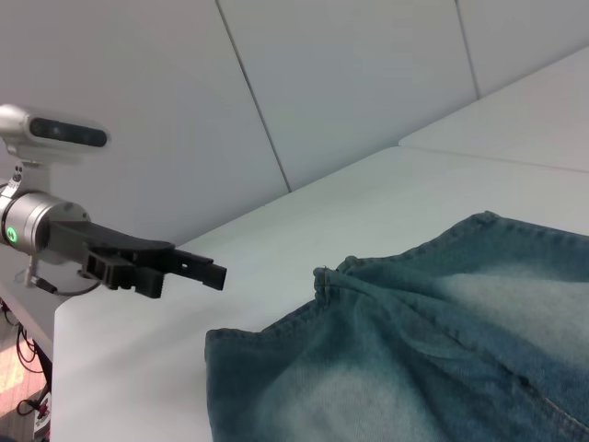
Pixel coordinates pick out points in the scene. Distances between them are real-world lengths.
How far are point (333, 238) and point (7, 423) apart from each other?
5.405 feet

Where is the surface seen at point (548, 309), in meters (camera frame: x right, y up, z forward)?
(0.172, -0.061, 0.391)

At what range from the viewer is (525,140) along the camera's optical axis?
0.750 meters

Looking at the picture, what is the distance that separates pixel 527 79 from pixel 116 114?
714mm

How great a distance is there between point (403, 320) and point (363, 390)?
0.204 feet

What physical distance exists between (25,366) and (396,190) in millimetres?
1969

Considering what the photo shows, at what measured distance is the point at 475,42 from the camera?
3.207ft

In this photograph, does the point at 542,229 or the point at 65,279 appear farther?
the point at 65,279

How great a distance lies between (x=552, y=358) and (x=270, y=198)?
623mm

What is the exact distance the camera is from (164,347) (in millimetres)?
581

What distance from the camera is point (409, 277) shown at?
50.0cm

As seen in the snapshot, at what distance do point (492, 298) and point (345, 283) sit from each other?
133 mm

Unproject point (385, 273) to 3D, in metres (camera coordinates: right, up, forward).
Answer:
(0.079, -0.048, 0.520)

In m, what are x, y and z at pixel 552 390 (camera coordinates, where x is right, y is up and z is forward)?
(0.144, -0.096, 0.322)

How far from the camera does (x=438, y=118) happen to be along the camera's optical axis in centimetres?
99.3

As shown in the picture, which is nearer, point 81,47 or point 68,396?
point 68,396

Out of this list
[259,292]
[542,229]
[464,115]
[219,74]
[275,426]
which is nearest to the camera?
[275,426]

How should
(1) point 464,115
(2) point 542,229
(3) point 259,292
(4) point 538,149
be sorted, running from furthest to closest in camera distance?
(1) point 464,115, (4) point 538,149, (3) point 259,292, (2) point 542,229

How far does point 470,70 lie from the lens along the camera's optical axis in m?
0.990

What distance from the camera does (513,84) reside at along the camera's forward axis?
1029 mm

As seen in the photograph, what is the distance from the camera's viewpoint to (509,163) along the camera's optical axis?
27.51 inches

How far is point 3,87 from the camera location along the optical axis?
2.428 ft

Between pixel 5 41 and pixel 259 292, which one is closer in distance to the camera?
pixel 259 292
